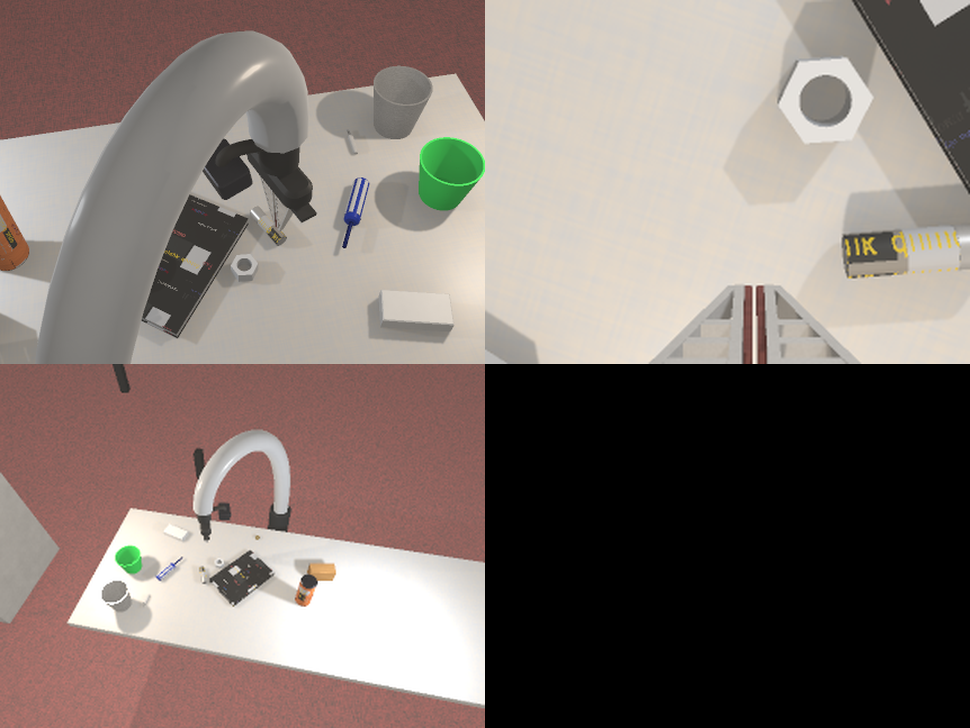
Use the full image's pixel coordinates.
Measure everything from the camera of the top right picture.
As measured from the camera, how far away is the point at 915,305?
0.27 meters

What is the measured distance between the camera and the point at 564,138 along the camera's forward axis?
25.7 centimetres

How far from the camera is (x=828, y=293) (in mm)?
268

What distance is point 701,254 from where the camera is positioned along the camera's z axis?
10.51 inches

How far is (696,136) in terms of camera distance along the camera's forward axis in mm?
254

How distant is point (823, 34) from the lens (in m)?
0.24

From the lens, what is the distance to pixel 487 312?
28.0 cm

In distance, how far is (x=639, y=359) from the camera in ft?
0.92
